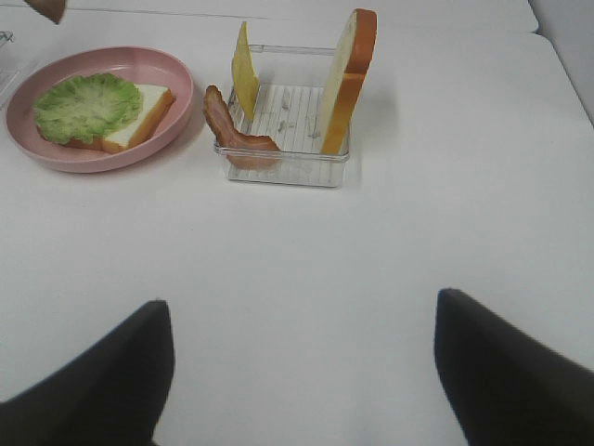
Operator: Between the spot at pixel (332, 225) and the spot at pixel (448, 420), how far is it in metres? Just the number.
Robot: 0.190
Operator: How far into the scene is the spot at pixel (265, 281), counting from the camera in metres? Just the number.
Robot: 0.405
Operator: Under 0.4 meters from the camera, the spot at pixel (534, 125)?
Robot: no
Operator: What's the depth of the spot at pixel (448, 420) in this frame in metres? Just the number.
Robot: 0.331
